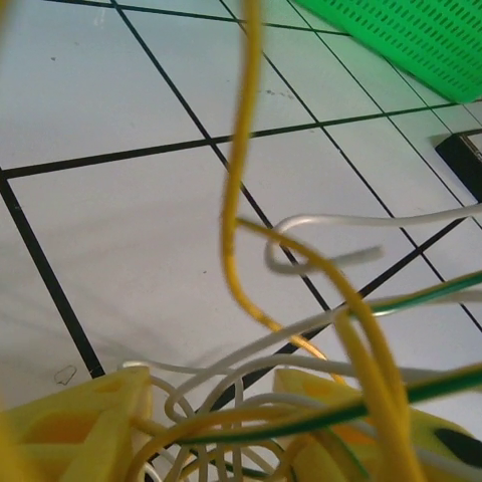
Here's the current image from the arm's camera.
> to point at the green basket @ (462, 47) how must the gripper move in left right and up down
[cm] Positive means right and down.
23.3, -7.3
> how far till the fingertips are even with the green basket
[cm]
33.6
